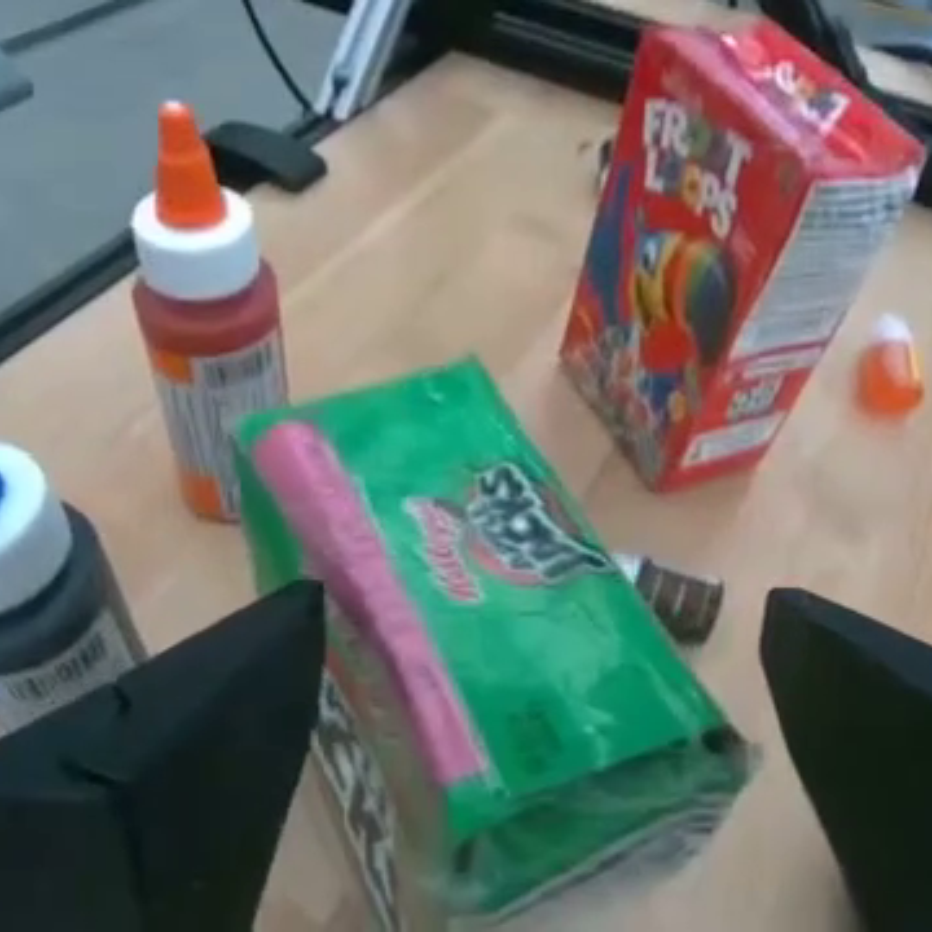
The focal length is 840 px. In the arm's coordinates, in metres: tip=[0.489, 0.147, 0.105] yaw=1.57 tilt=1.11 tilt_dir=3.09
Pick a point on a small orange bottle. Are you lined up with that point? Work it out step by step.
Small orange bottle: at (889, 363)
Going straight down, the gripper lands at: (564, 613)
Error right in the image ≈ 0.149 m
Error up in the image ≈ 0.178 m
Image right, in the arm's axes = (cos(yaw), sin(yaw)) = (cos(1.57), sin(1.57)) = (0.001, 1.000)
Image up, in the arm's axes = (-sin(yaw), cos(yaw)) = (-1.000, 0.001)
Move = error right * image right + error up * image up = 0.149 * (0.001, 1.000) + 0.178 * (-1.000, 0.001) = (-0.178, 0.149) m
New position = tip + move = (0.489, 0.147) + (-0.178, 0.149) = (0.311, 0.296) m
Distance to move = sqrt((-0.178)^2 + 0.149^2) = 0.232 m
Lined up (within 0.02 m)? 0.232 >= 0.02, so no
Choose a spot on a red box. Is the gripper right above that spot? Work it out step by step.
Red box: at (762, 164)
Going straight down, the gripper lands at: (564, 613)
Error right in the image ≈ 0.056 m
Error up in the image ≈ 0.129 m
Image right, in the arm's axes = (cos(yaw), sin(yaw)) = (cos(1.57), sin(1.57)) = (0.001, 1.000)
Image up, in the arm's axes = (-sin(yaw), cos(yaw)) = (-1.000, 0.001)
Move = error right * image right + error up * image up = 0.056 * (0.001, 1.000) + 0.129 * (-1.000, 0.001) = (-0.129, 0.056) m
New position = tip + move = (0.489, 0.147) + (-0.129, 0.056) = (0.360, 0.203) m
Distance to move = sqrt((-0.129)^2 + 0.056^2) = 0.141 m
Lined up (within 0.02 m)? 0.141 >= 0.02, so no
